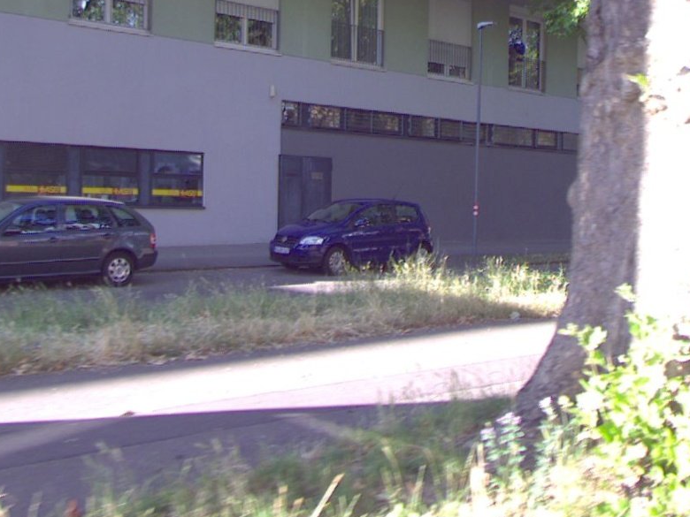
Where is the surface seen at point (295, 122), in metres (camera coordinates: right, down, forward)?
(-1.36, -3.60, 23.98)

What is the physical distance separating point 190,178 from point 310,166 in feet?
11.1

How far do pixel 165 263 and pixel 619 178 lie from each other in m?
14.2

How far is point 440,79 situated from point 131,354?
21.6 m

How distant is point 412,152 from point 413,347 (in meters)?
19.5

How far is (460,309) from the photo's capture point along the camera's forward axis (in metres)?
9.57

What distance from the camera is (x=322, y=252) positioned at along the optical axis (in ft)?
56.8

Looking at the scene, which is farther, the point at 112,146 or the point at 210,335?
the point at 112,146

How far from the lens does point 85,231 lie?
568 inches

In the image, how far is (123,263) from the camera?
48.9 ft

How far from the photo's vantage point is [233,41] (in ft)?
74.3

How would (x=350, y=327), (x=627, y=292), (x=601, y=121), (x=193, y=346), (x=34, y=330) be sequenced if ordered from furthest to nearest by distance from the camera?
(x=350, y=327), (x=34, y=330), (x=193, y=346), (x=601, y=121), (x=627, y=292)

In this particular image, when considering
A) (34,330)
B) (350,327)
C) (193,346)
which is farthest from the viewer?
(350,327)

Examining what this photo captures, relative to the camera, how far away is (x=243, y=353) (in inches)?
284

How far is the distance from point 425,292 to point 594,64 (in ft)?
18.1

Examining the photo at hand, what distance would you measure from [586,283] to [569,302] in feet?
0.40

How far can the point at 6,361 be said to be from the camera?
21.7 ft

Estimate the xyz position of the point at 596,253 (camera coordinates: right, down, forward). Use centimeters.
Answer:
(117, -2, 406)

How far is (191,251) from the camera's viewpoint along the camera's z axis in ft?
66.4

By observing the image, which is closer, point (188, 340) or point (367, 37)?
point (188, 340)

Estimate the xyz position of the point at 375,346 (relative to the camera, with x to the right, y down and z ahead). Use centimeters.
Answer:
(27, 73, 759)

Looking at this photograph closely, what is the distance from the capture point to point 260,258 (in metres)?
18.8

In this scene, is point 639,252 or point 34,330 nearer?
point 639,252
